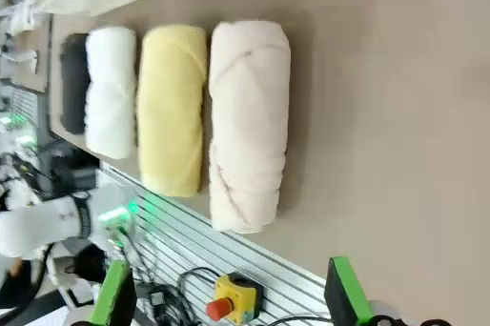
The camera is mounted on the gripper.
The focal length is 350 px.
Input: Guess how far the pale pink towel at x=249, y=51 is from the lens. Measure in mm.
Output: 293 millimeters.
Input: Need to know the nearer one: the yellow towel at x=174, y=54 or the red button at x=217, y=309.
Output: the yellow towel
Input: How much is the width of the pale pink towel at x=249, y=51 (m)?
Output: 0.072 meters, roughly.
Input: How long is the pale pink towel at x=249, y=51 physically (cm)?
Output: It's 20.6 centimeters long.
